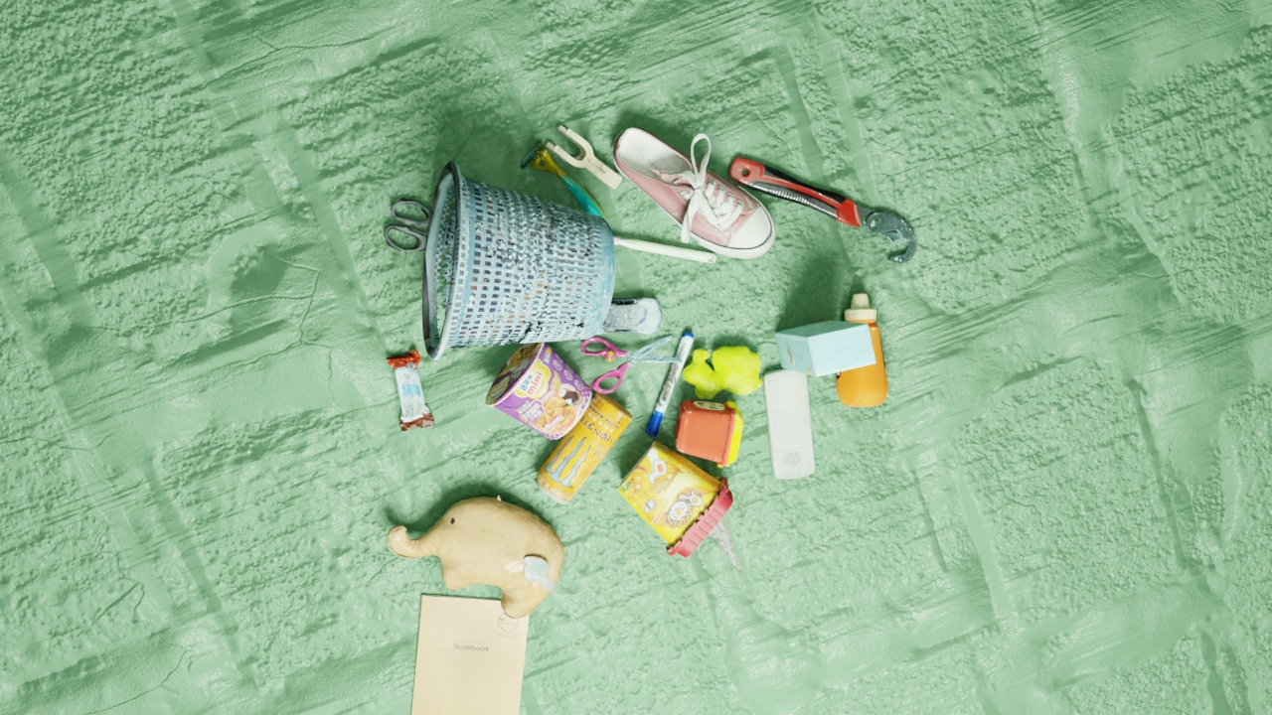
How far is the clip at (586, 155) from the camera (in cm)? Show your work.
Edge pixels: (548, 141), (617, 187)
Real span across the view ≈ 10.2 cm
Span in the image = √((617 - 548)² + (187 - 141)²) = 83 px
Focal length ≈ 910 px
Depth = focal length × real span / span in the image = 910 × 10.2 / 83 = 111.8 cm
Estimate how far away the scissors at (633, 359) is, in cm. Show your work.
Edge pixels: (582, 341), (672, 339)
Real span across the view ≈ 11.6 cm
Span in the image = √((672 - 582)² + (341 - 339)²) = 90 px
Depth = focal length × real span / span in the image = 910 × 11.6 / 90 = 117.3 cm
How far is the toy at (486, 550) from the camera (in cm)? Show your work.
Edge pixels: (389, 530), (545, 599)
Real span across the view ≈ 22.1 cm
Span in the image = √((545 - 389)² + (599 - 530)²) = 171 px
Depth = focal length × real span / span in the image = 910 × 22.1 / 171 = 117.6 cm
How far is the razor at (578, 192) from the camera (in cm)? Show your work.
Edge pixels: (522, 158), (603, 215)
Real span across the view ≈ 12.3 cm
Span in the image = √((603 - 522)² + (215 - 158)²) = 99 px
Depth = focal length × real span / span in the image = 910 × 12.3 / 99 = 113.1 cm
